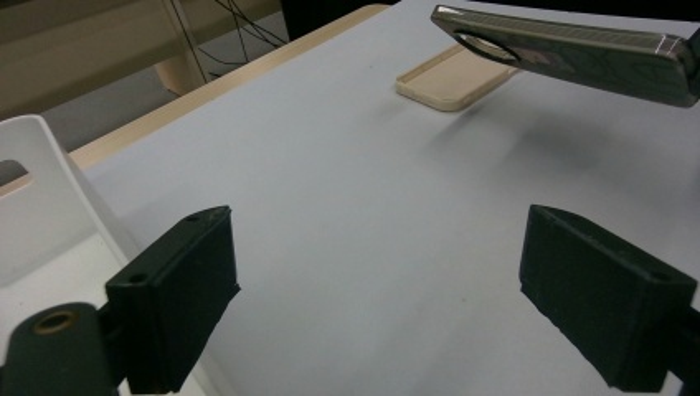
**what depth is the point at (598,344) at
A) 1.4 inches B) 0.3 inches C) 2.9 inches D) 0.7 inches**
C)

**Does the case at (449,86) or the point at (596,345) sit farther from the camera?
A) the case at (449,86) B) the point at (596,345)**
A)

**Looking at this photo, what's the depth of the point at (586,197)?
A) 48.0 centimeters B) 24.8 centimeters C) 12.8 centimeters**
B)

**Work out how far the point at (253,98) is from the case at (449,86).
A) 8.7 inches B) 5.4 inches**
A)

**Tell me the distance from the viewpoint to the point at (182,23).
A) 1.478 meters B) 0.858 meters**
A)

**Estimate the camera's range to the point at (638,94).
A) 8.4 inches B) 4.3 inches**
A)

